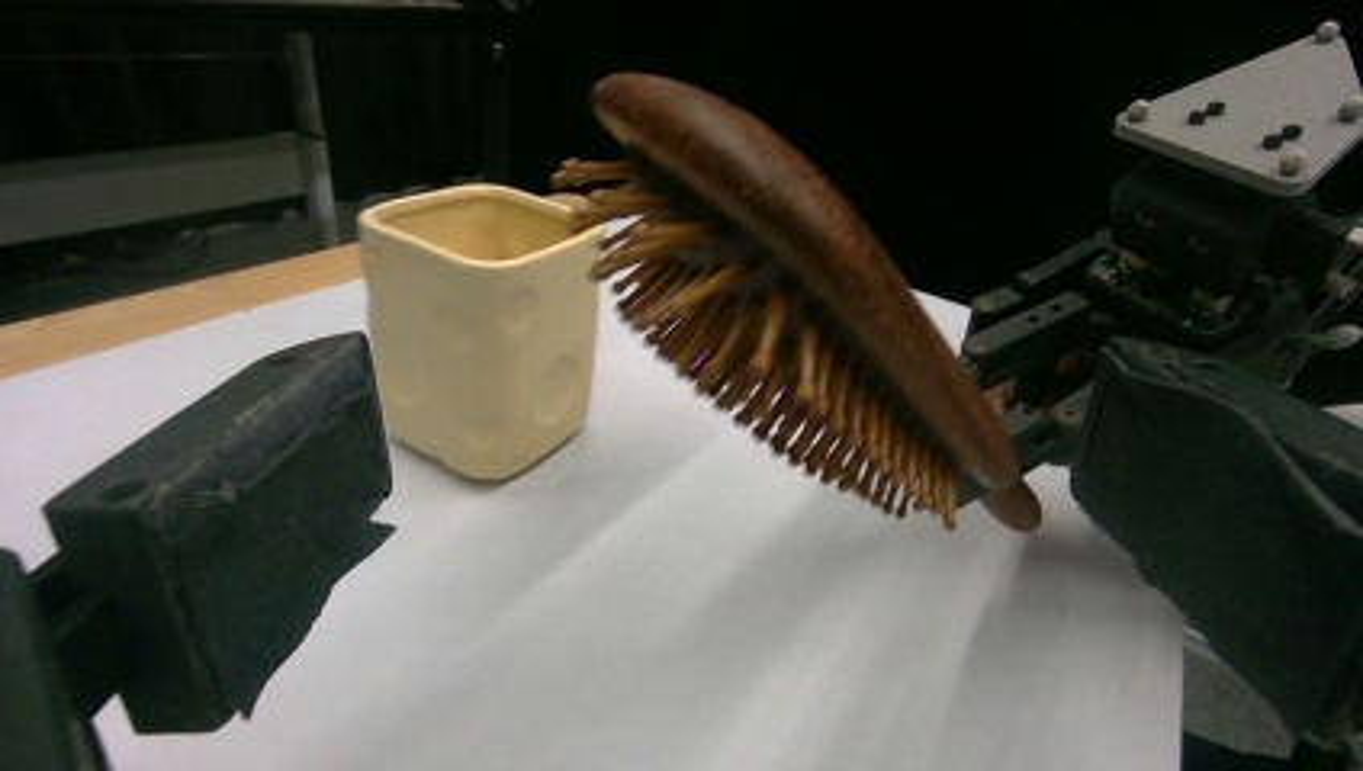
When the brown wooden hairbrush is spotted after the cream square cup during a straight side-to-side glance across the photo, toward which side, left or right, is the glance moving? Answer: right
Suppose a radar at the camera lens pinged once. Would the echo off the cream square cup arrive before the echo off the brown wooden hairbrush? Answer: no
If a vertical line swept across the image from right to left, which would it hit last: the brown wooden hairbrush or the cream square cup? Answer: the cream square cup
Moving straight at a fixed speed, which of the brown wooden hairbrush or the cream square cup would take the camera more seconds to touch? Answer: the cream square cup
